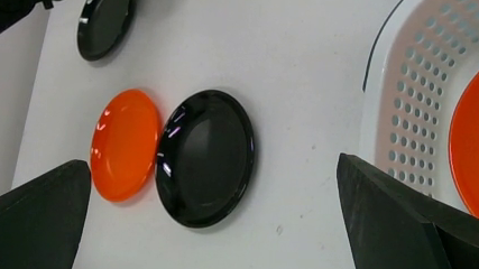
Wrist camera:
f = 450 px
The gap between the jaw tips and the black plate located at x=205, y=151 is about 34.0 centimetres.
